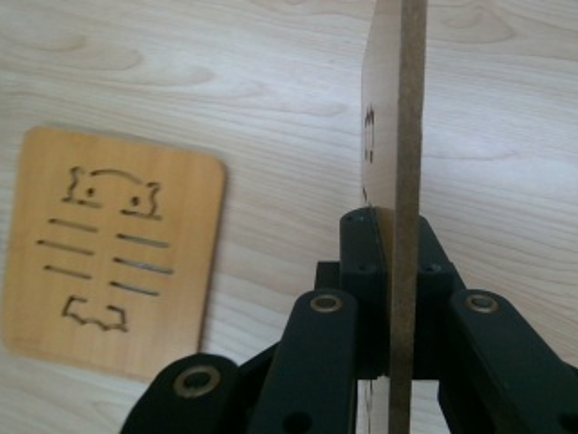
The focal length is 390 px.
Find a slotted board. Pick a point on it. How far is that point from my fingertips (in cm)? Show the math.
Where the fingertips would meet: at (378, 239), depth ≈ 11.2 cm
Slotted board: at (118, 198), depth ≈ 23.9 cm
Forward = object depth - fingertip depth = 23.9 - 11.2 = 12.7 cm
Right of the fingertips ≈ -14.9 cm
Down from the fingertips ≈ -1.8 cm
Distance = sqrt(forward^2 + right^2 + down^2) = sqrt(12.7^2 + (-14.9)^2 + (-1.8)^2) = 19.7 cm
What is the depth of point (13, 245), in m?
0.251
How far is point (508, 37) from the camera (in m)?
0.212
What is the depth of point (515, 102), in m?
0.212
